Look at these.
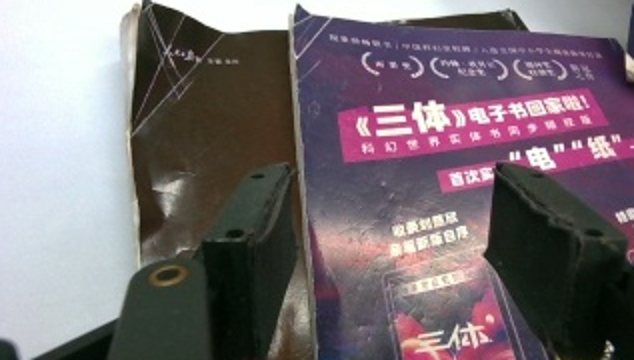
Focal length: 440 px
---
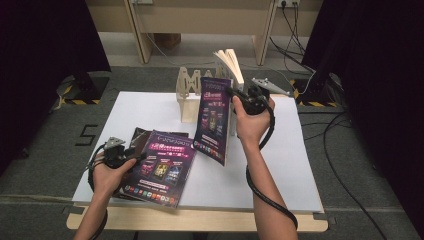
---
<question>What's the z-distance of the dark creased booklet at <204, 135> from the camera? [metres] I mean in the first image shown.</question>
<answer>0.173</answer>
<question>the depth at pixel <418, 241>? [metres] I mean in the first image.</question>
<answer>0.149</answer>
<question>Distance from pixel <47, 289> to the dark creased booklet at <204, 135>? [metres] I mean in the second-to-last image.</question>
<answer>0.072</answer>
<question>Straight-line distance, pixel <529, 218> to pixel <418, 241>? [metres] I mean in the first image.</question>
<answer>0.070</answer>
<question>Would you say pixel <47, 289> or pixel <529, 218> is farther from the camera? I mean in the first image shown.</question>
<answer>pixel <47, 289></answer>
